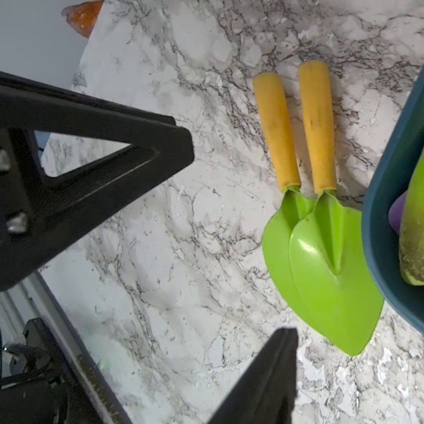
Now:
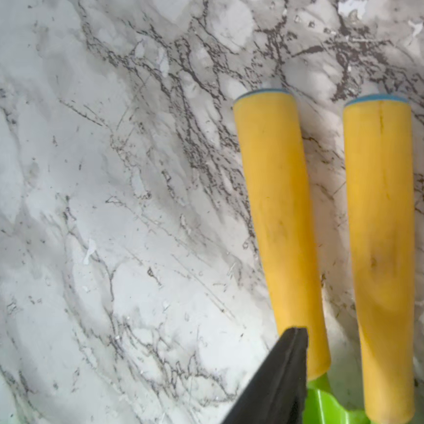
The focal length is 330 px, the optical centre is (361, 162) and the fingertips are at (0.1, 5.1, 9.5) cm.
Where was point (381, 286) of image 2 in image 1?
[315, 131]
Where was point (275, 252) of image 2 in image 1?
[271, 134]
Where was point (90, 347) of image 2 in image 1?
[180, 248]
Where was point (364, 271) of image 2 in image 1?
[308, 127]
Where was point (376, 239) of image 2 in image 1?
[312, 115]
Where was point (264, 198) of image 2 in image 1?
[266, 114]
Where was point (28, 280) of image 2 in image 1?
[143, 222]
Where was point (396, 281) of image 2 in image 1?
[322, 129]
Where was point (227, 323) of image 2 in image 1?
[255, 203]
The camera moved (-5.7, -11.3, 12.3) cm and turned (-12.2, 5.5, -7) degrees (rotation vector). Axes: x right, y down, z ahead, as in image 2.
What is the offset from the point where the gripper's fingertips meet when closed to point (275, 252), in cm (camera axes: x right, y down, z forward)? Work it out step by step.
In image 1: (271, 134)
Lens distortion: small
With the camera's turn undone = (271, 134) rotated by (12.2, -5.5, 7) degrees = (240, 45)
Parallax in y = 45 - 252 = -207 px
Pixels from centre = 45 - 162 = -117 px
Depth = (focal length × move down - pixels from centre × move ahead) / parallax = (330 × (-11.3) - (-117) × 12.3) / (-207) = (-3729 - (-1439.1)) / (-207) = -2289.9 / (-207) = 11.1 cm
Right of the camera ≈ -2.9 cm
Down from the camera ≈ 2.8 cm
Offset = (right, down, depth) - fingertips = (-2.9, 2.8, 11.1) - (0.1, 5.1, 9.5) = (-3.0, -2.3, 1.6) cm
Between the fingers? no
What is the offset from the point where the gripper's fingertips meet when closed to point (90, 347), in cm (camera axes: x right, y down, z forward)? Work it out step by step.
In image 1: (180, 248)
Lens distortion: small
With the camera's turn undone = (180, 248) rotated by (12.2, -5.5, 7) degrees = (136, 154)
Parallax in y = 154 - 347 = -193 px
Pixels from centre = 154 - 162 = -8 px
Depth = (focal length × move down - pixels from centre × move ahead) / parallax = (330 × (-11.3) - (-8) × 12.3) / (-193) = (-3729 - (-98.4)) / (-193) = -3630.6 / (-193) = 18.8 cm
Right of the camera ≈ -15.5 cm
Down from the camera ≈ 9.9 cm
Offset = (right, down, depth) - fingertips = (-15.5, 9.9, 18.8) - (0.1, 5.1, 9.5) = (-15.6, 4.8, 9.3) cm
Between the fingers? no
